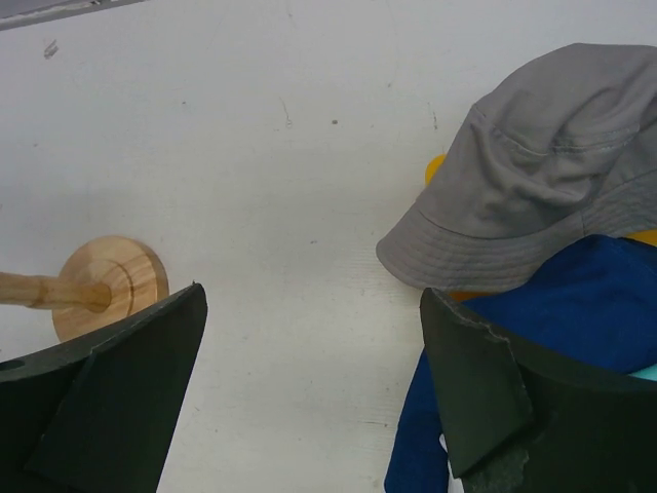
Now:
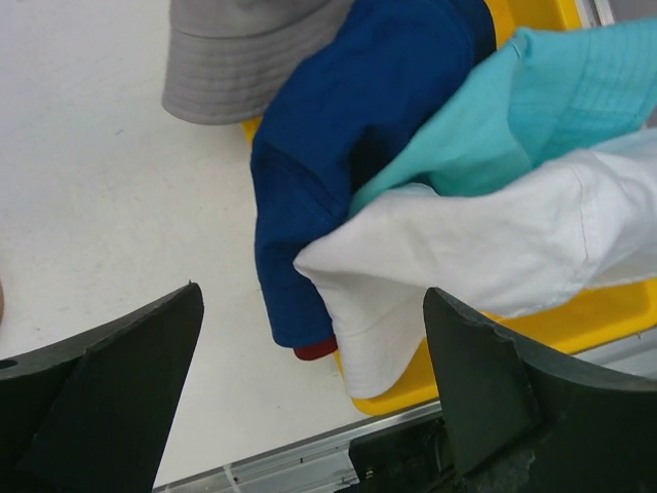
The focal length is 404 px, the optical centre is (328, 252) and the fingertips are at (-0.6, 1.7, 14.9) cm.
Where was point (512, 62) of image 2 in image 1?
out of view
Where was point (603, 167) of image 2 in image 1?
out of view
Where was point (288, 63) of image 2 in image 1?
[494, 262]
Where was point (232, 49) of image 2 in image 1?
[456, 241]
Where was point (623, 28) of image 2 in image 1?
out of view
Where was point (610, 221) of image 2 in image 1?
out of view
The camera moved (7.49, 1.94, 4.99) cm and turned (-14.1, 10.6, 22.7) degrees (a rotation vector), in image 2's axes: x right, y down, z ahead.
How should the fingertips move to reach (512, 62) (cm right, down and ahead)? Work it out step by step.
In image 1: out of view, so can't triangulate
Depth ≈ 21.1 cm
Right of the camera ≈ 9.8 cm
Down from the camera ≈ -10.1 cm
Offset = (right, down, depth) - fingertips = (9.8, -10.1, 21.1) - (-0.6, 1.7, 14.9) = (10.4, -11.8, 6.2) cm
If I closed now, would that point be between the fingertips? no
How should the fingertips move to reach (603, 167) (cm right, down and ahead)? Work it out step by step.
In image 1: out of view, so can't triangulate
Depth ≈ 18.0 cm
Right of the camera = (x - centre x) · depth / focal length = (603 - 328) · 18.0 / 404 = 12.3 cm
Down from the camera = (y - centre y) · depth / focal length = (167 - 252) · 18.0 / 404 = -3.8 cm
Offset = (right, down, depth) - fingertips = (12.3, -3.8, 18.0) - (-0.6, 1.7, 14.9) = (12.9, -5.5, 3.1) cm
If I closed now, would that point be between the fingertips? no
